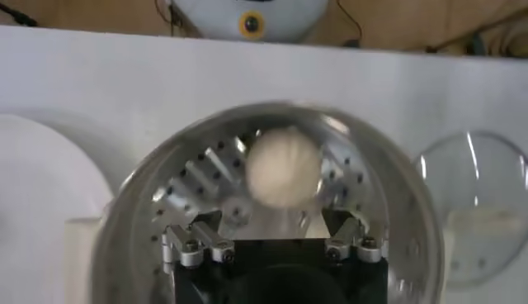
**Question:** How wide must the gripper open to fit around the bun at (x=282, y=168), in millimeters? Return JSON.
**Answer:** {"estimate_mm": 71}

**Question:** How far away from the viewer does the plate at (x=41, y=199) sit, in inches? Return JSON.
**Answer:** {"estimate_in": 15.3}

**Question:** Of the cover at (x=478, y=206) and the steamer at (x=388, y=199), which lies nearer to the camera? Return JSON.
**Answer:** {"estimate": "steamer"}

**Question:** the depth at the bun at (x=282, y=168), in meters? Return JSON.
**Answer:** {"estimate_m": 0.236}

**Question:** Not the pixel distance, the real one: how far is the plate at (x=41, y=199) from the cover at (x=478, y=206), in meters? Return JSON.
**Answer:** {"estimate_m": 0.715}

